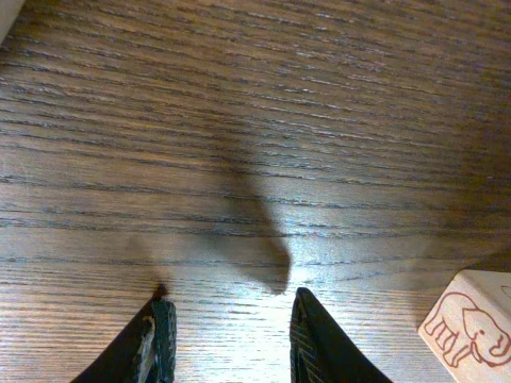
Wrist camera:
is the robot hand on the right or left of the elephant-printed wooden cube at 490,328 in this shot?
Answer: left
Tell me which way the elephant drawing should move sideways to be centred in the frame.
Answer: left
